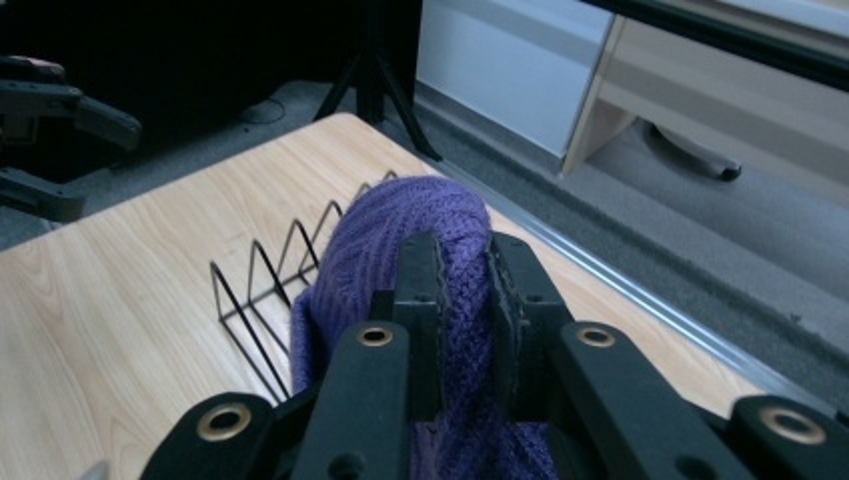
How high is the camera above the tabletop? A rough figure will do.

The camera is 40 cm above the tabletop.

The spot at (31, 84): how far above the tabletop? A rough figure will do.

Measured up from the tabletop, the spot at (31, 84) is at 24 cm.

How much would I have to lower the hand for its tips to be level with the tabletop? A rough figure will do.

The fingertips are 31 cm off the tabletop.

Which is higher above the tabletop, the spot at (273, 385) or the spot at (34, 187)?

The one that's higher is the spot at (34, 187).

